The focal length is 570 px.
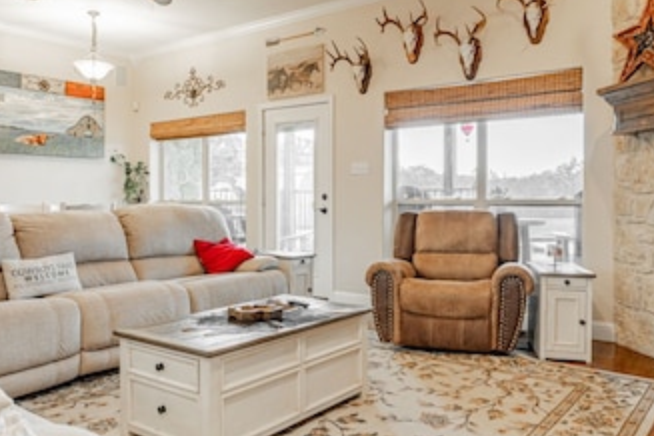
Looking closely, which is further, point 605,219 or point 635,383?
point 605,219

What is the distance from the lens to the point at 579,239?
4.40 m

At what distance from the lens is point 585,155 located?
423 cm

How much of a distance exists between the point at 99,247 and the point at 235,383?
2011 millimetres

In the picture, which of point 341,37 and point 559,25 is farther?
point 341,37

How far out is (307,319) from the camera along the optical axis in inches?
108

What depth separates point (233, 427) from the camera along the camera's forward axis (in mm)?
2338

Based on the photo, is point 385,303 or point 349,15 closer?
point 385,303

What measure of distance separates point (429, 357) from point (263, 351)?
1.59 metres

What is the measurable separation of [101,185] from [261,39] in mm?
2789

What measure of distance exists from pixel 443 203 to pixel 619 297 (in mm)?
1596

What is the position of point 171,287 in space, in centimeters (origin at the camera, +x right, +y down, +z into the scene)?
(-101, 44, 374)

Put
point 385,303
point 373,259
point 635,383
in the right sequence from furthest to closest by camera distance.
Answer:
point 373,259 → point 385,303 → point 635,383

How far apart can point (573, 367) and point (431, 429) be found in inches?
52.4

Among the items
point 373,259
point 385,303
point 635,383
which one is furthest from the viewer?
point 373,259

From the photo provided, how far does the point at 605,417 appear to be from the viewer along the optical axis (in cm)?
275

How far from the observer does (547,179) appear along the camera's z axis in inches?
179

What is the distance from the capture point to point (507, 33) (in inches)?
178

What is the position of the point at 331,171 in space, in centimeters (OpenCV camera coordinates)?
(4, -47, 555)

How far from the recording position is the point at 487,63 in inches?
182

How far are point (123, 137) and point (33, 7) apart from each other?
6.80 feet

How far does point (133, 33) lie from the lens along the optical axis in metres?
6.38

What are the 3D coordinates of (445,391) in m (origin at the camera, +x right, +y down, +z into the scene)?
(0.64, 0.92, 3.09)
